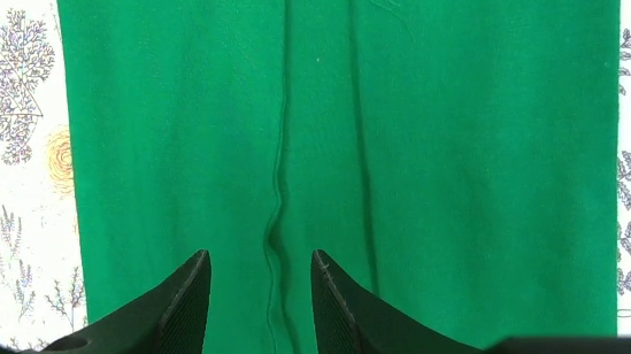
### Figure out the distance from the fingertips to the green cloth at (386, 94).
0.09 metres

